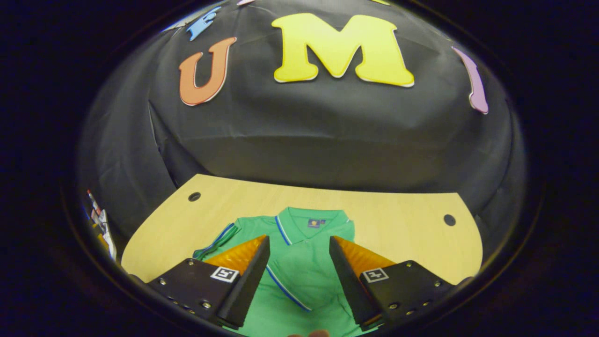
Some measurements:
Which object has the greater depth, the green polo shirt near (299, 262) or the wooden worktop near (398, 220)?
Answer: The wooden worktop is further away.
How far back from the lens is the spot at (346, 276)?
Answer: It's roughly 0.077 m from the lens.
Quick sanity check: the spot at (220, 272) more than 0.03 m out from the camera? Yes or no?
Answer: yes
How far away from the viewer does the spot at (414, 245) sit?
Answer: 0.240 m, roughly.
I'd like to know which is nearer the camera: the spot at (333, 104) or the spot at (212, 172).
Answer: The spot at (333, 104), it seems.
